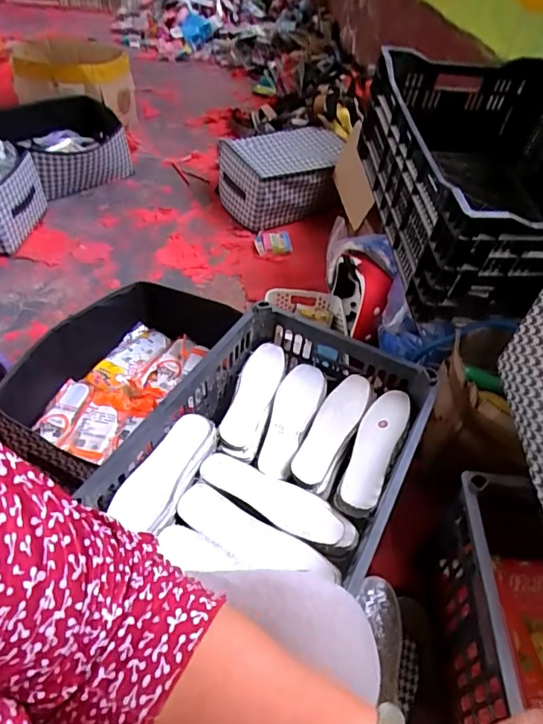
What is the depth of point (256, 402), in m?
0.814
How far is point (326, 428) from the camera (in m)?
0.780
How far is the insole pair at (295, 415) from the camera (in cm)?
81.1
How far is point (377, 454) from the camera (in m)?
0.744
